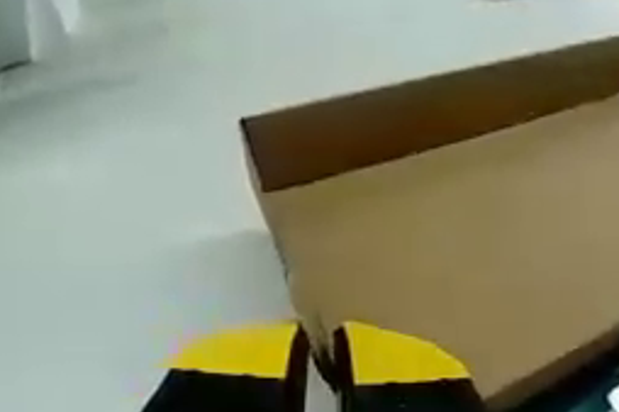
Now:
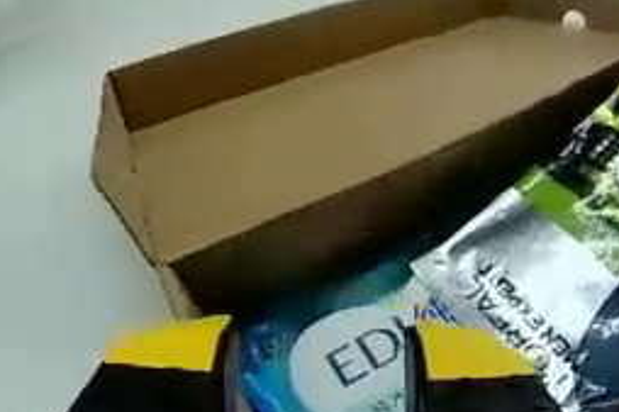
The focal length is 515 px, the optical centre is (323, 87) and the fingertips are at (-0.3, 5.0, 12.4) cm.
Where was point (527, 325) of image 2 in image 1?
out of view
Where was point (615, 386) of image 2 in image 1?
out of view
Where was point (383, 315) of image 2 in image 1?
out of view
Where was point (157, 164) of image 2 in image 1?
[306, 235]
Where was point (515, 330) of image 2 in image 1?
out of view
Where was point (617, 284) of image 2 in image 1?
out of view
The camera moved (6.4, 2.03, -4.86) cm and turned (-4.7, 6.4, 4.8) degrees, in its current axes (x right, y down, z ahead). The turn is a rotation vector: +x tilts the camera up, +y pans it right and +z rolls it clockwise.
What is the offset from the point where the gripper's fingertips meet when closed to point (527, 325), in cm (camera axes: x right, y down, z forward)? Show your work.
Match in image 1: out of view, so can't triangulate
Estimated depth ≈ 18.6 cm
Right of the camera ≈ 8.5 cm
Down from the camera ≈ 9.9 cm
Offset = (right, down, depth) - fingertips = (8.5, 9.9, 18.6) - (-0.3, 5.0, 12.4) = (8.8, 4.9, 6.2) cm
Would closing now pinch that exact spot? no
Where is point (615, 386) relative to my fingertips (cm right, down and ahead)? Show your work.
Match in image 1: out of view, so can't triangulate
Estimated depth ≈ 15.3 cm
Right of the camera ≈ 11.4 cm
Down from the camera ≈ 11.7 cm
Offset = (right, down, depth) - fingertips = (11.4, 11.7, 15.3) - (-0.3, 5.0, 12.4) = (11.7, 6.7, 2.9) cm
Would closing now pinch that exact spot? no
